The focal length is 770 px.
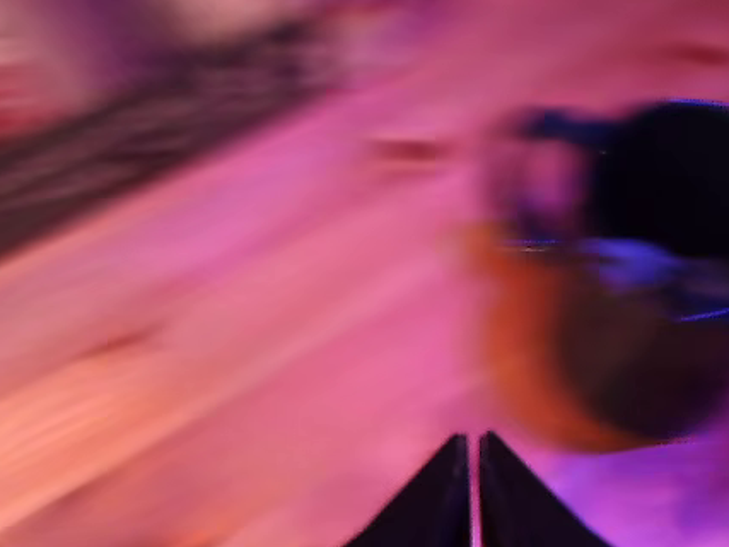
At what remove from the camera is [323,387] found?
30.3 centimetres

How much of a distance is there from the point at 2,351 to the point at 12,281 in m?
0.032

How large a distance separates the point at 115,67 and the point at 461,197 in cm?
14.9

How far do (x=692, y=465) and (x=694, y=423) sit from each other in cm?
1.7

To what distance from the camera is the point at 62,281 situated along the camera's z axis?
0.333 meters

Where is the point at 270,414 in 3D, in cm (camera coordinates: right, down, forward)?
(-3.5, 5.4, 29.8)

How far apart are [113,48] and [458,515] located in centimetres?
24.5

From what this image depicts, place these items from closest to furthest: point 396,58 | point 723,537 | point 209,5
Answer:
1. point 723,537
2. point 209,5
3. point 396,58

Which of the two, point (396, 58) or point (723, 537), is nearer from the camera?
point (723, 537)

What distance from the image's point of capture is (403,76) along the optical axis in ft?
1.264

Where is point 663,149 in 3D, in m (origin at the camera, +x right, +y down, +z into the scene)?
(0.101, -0.042, 0.257)

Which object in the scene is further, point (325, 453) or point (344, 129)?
point (344, 129)

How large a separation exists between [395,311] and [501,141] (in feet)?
0.339

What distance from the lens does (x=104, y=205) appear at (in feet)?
1.139

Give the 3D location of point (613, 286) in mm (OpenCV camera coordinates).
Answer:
(73, 4, 221)

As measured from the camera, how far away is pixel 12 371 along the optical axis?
0.313 metres

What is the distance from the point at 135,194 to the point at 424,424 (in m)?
0.164

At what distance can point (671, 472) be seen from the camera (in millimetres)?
277

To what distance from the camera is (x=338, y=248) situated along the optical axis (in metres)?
0.335

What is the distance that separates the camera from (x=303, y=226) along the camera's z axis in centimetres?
34.1

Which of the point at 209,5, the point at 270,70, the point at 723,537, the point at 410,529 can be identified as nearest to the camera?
the point at 410,529

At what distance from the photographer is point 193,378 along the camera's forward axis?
1.008 ft

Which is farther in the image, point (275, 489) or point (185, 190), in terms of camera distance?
point (185, 190)
